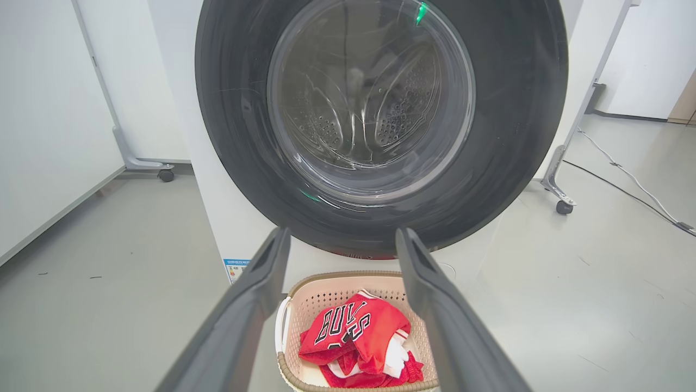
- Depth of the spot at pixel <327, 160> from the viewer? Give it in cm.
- 49.0 cm
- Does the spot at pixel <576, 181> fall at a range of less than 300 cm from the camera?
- yes
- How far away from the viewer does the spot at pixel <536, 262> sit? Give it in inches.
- 30.9 in
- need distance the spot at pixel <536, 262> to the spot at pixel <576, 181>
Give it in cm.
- 76.8 cm
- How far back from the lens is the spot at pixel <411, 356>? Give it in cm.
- 48.2 cm
